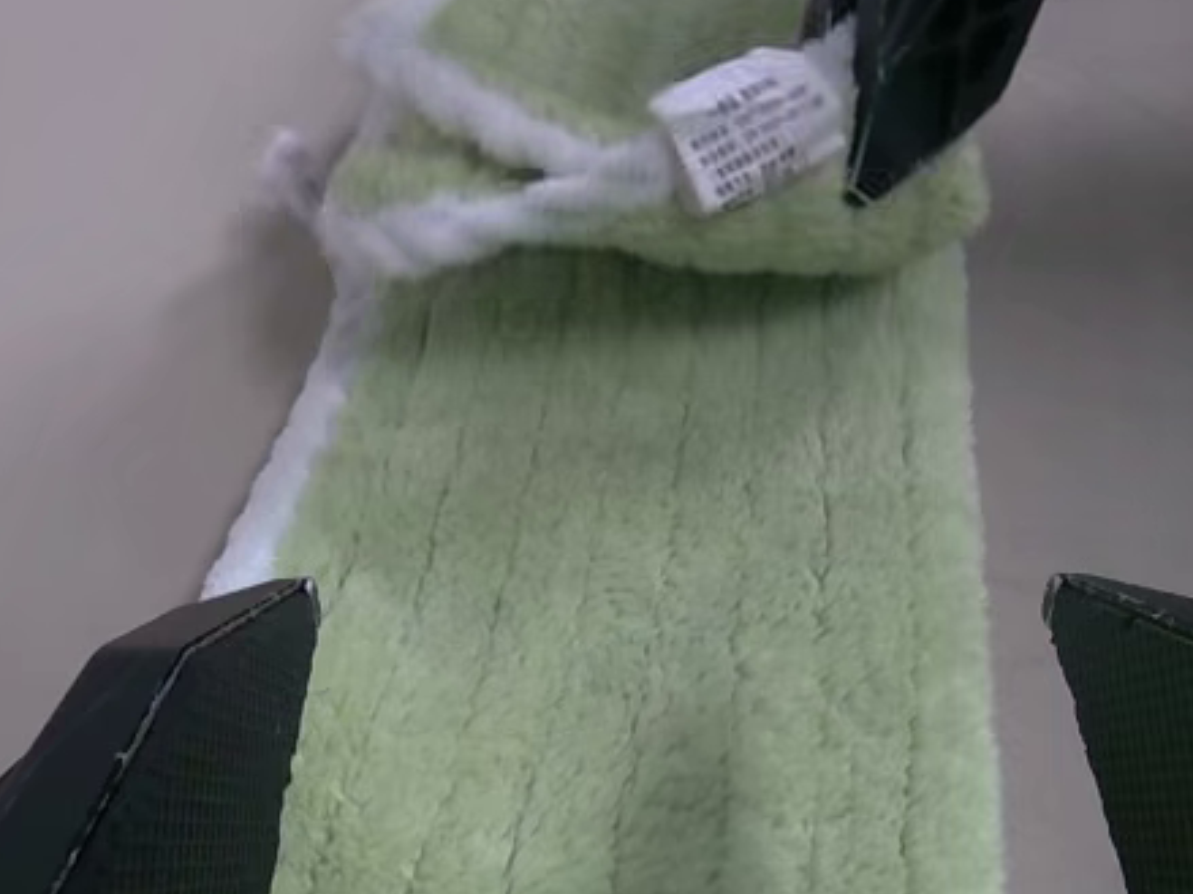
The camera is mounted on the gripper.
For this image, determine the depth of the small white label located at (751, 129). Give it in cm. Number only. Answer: 16.2
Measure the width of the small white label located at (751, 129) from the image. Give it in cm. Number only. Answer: 2.0
